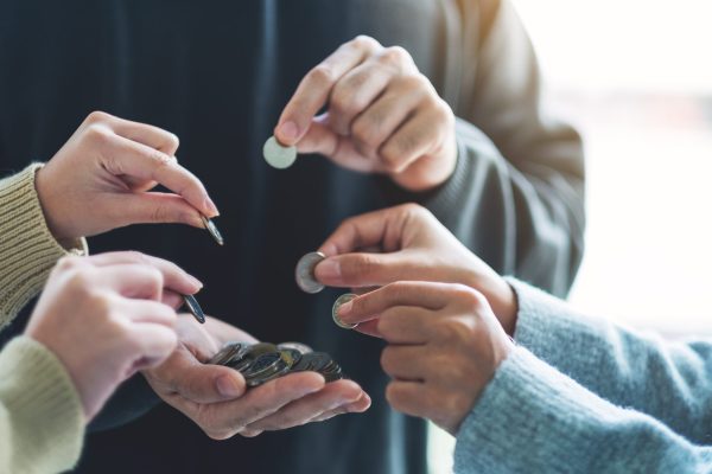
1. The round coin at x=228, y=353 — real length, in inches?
Looks like 1 inch.
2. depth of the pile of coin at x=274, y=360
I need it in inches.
Maybe 27 inches.
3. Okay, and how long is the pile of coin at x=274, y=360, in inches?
Maybe 3 inches.
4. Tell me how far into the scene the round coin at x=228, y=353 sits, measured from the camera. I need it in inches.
Maybe 27 inches.
